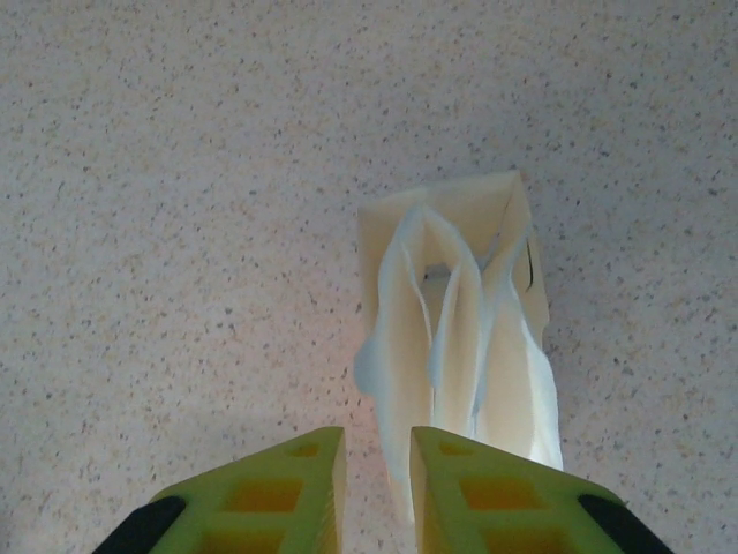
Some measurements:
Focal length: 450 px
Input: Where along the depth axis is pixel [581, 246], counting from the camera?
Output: approximately 236 mm
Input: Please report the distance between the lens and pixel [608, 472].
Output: approximately 211 mm
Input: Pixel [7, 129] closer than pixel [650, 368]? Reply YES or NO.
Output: NO
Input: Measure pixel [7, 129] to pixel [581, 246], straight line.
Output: approximately 359 mm
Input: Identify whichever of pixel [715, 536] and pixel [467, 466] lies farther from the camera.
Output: pixel [715, 536]
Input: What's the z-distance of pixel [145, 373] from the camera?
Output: approximately 244 mm
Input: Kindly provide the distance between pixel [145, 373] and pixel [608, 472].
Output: approximately 240 mm
